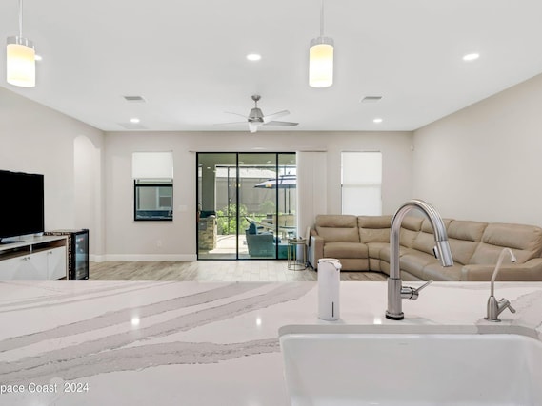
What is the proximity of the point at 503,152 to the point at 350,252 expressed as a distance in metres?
2.61

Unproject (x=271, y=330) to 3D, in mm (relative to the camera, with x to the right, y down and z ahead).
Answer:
(-1, 363, 968)

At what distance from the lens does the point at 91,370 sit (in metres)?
0.73

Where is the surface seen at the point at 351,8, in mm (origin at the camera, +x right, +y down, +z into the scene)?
(573, -1387, 2436)

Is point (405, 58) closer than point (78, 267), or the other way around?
point (405, 58)

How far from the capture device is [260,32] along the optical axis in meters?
2.80

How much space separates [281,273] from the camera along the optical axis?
5776mm

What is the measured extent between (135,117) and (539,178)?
559 centimetres

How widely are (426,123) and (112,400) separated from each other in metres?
6.60

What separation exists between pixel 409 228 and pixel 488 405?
5463mm

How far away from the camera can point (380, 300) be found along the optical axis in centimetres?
125

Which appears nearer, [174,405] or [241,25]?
[174,405]

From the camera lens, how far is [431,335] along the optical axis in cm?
101

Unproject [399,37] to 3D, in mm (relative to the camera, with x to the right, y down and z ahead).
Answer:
(1082, -1398, 2908)

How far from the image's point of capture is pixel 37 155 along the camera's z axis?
183 inches

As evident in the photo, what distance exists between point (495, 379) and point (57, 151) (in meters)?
5.84

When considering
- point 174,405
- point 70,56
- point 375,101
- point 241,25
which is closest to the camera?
point 174,405

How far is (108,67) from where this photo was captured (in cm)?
344

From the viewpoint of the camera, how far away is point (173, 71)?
360cm

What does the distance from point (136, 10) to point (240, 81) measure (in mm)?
1585

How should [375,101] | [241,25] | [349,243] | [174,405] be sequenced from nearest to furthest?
1. [174,405]
2. [241,25]
3. [375,101]
4. [349,243]

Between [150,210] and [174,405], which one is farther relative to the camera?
[150,210]

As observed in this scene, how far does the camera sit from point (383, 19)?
2.61 metres
